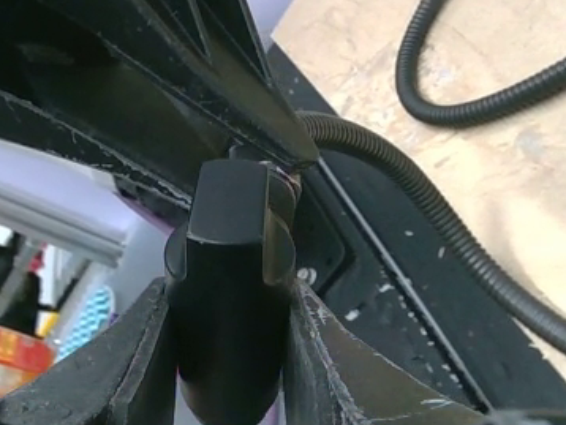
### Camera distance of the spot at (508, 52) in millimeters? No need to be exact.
Maybe 383 mm.

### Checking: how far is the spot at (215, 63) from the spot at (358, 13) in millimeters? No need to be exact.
About 415 mm, straight-line.

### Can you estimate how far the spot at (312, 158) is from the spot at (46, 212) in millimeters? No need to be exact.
Close to 645 mm.

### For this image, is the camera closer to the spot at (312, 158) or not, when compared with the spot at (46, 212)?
Yes.

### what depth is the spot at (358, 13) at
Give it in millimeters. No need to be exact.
Around 549 mm.

